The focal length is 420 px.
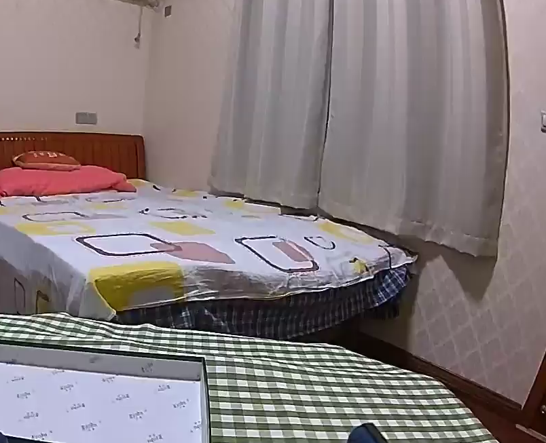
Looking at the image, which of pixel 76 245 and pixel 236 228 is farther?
pixel 236 228

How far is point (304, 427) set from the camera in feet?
1.527

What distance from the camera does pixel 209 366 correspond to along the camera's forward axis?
0.575 metres

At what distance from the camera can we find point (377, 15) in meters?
1.801

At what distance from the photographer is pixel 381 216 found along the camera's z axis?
181.4 centimetres

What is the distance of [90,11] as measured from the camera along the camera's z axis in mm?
2666

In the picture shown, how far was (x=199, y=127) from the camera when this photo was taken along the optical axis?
2.770m

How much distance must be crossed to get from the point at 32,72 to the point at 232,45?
1.377 m

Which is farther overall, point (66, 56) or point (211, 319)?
point (66, 56)

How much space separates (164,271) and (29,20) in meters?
2.575

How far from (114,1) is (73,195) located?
69.01 inches

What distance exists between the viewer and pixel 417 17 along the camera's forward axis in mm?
1659

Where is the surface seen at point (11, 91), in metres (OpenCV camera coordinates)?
(-1.664, -0.985, 2.336)

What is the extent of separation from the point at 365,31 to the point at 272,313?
57.92 inches

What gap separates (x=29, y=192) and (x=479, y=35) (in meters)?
2.334

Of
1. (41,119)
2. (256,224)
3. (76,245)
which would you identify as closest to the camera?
(76,245)

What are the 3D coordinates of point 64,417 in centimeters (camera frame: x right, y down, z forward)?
(-23.1, 21.8, 38.8)

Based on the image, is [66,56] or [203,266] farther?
[66,56]

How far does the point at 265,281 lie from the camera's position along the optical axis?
108.7 centimetres

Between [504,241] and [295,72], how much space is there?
1.283 m

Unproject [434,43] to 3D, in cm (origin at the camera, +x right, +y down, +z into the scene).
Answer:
(74.3, -81.0, 162.8)

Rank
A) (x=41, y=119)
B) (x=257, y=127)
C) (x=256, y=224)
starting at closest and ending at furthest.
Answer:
(x=256, y=224) < (x=257, y=127) < (x=41, y=119)

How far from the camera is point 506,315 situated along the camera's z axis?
60.17 inches
